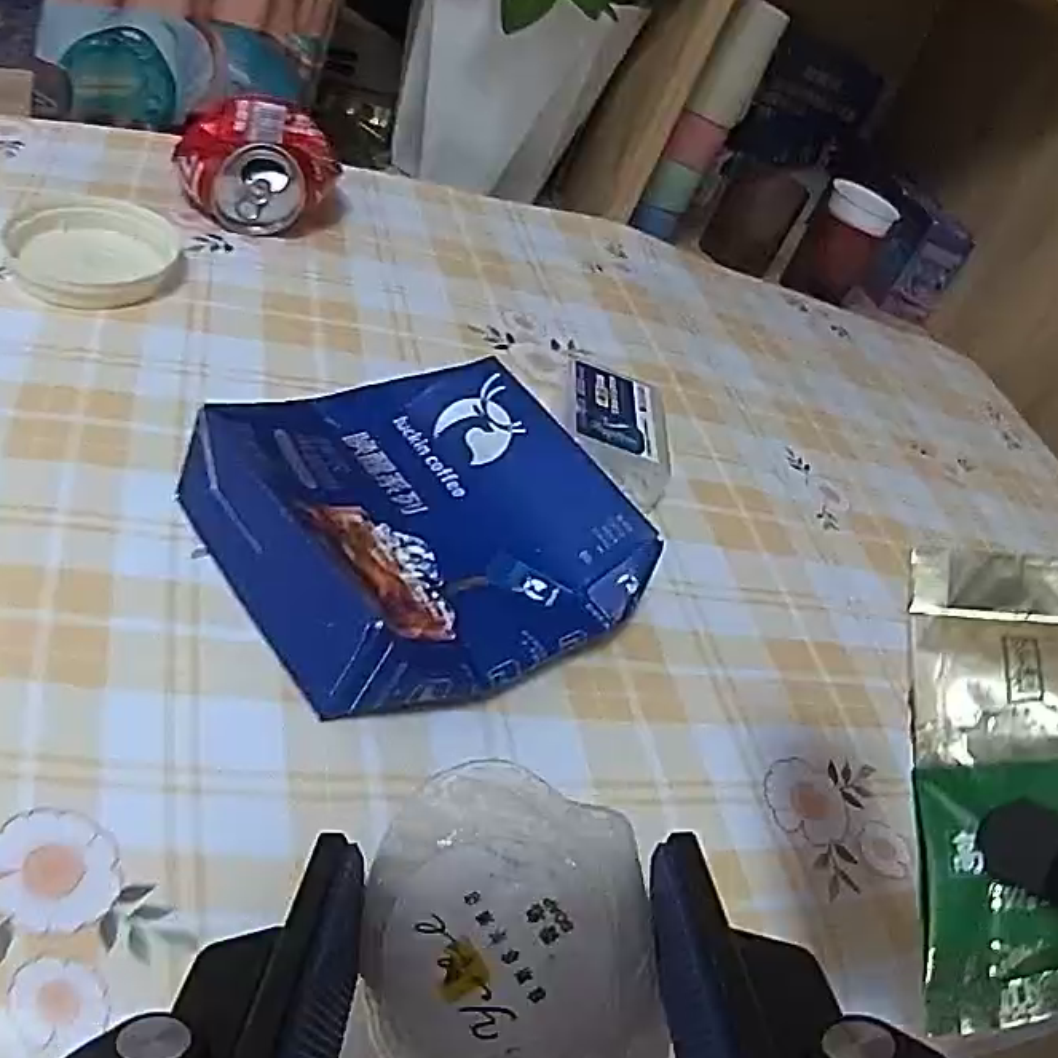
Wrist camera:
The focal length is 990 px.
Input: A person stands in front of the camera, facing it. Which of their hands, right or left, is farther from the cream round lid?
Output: left
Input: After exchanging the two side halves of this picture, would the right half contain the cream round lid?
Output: yes
